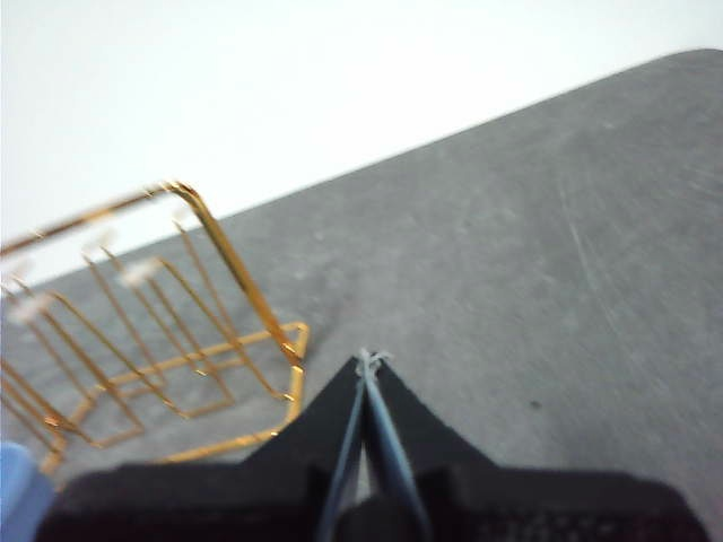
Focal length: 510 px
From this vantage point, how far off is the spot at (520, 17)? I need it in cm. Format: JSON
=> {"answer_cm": 66.6}
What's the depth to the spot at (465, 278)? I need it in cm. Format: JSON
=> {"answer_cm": 43.2}
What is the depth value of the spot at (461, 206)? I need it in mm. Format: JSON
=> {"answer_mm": 544}
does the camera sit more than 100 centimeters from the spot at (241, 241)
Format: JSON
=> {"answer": false}
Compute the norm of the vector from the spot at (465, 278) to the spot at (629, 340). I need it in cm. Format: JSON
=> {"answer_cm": 14.5}
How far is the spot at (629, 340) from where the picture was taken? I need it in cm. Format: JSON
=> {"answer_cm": 31.7}
